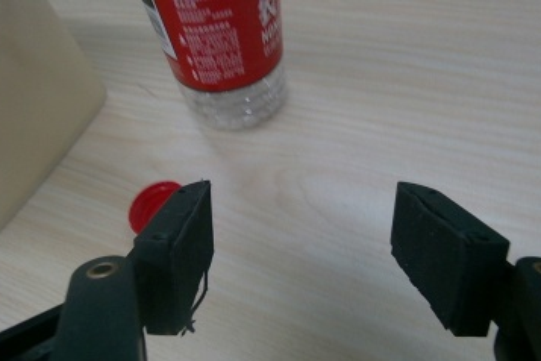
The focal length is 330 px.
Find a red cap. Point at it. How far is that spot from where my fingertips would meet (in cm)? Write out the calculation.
Where the fingertips would meet: at (299, 200), depth ≈ 11.2 cm
Red cap: at (147, 204), depth ≈ 17.1 cm
Forward = object depth - fingertip depth = 17.1 - 11.2 = 5.9 cm
Right of the fingertips ≈ -7.4 cm
Down from the fingertips ≈ 0.5 cm
Distance = sqrt(forward^2 + right^2 + down^2) = sqrt(5.9^2 + (-7.4)^2 + 0.5^2) = 9.5 cm
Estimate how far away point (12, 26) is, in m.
0.159
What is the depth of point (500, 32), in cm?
21.8
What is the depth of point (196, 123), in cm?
20.8
